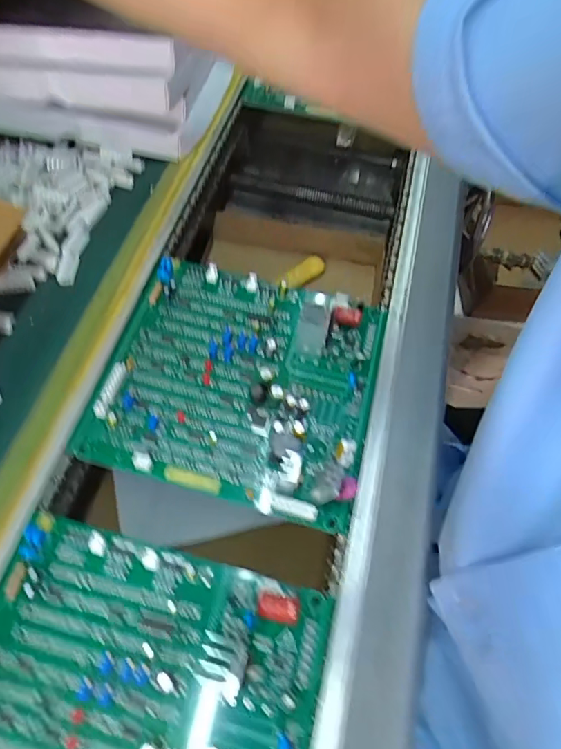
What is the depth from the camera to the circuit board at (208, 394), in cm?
34.7
